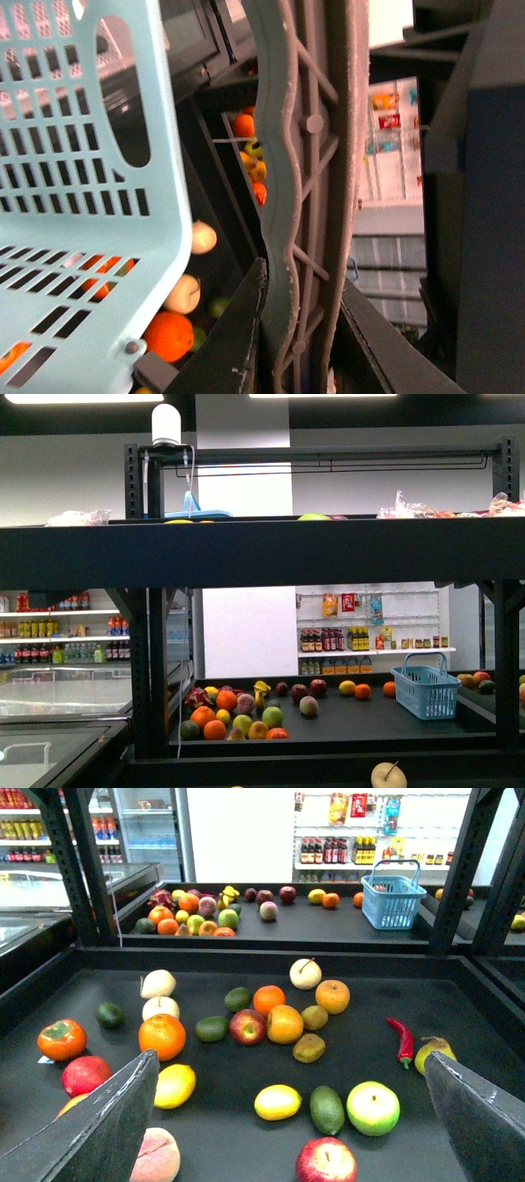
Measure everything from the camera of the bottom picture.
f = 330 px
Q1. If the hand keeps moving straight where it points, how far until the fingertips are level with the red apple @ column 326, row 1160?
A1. Looks like 18.1 centimetres.

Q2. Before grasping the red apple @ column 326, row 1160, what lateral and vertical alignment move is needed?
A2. 7.5 centimetres right and 33.9 centimetres down, then it's aligned.

